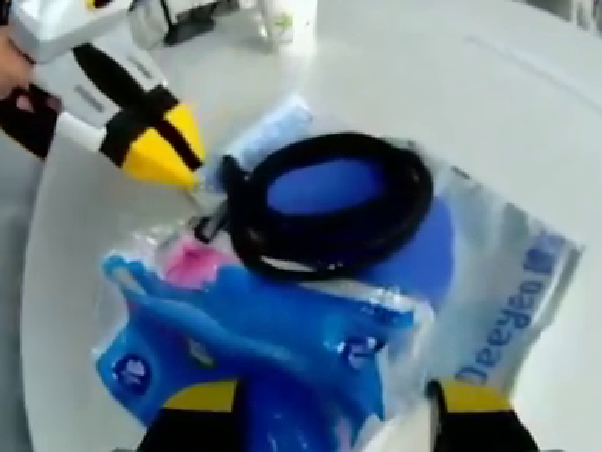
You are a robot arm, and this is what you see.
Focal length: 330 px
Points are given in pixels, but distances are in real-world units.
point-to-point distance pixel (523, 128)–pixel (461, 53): 6.8 in
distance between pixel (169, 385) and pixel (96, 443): 2.2 in
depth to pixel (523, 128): 8.6 in
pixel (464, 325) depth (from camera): 4.8 in
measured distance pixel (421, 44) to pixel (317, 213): 12.8 in
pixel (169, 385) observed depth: 4.9 in
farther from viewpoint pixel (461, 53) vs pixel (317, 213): pixel (461, 53)
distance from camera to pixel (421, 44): 13.8 in
